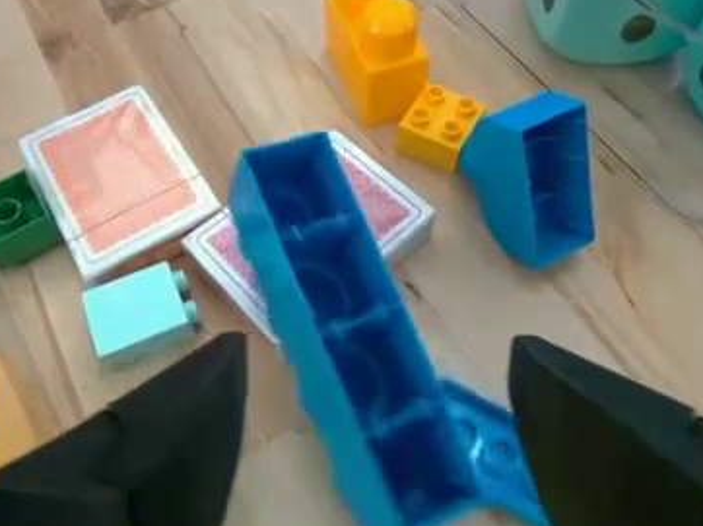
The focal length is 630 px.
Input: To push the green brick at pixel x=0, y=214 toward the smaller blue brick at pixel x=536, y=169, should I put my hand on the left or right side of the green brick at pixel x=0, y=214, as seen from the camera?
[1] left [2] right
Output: 1
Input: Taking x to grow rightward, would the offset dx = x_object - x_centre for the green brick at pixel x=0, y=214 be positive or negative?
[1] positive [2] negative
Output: 2
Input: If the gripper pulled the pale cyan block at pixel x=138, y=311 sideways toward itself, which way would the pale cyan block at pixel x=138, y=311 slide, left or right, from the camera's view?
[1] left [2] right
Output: 2
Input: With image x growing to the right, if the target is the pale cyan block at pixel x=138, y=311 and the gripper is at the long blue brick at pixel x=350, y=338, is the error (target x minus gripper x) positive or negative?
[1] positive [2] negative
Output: 2
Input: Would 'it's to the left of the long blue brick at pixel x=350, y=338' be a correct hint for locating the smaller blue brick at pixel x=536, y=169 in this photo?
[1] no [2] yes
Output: 1
